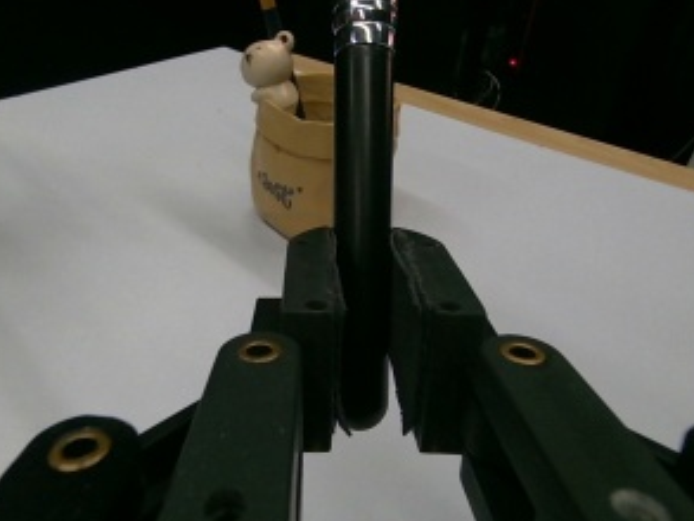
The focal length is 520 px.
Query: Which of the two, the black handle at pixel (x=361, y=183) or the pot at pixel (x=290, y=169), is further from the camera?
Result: Farther: the pot
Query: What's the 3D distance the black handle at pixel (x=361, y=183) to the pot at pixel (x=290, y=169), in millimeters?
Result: Around 180 mm, point to point.
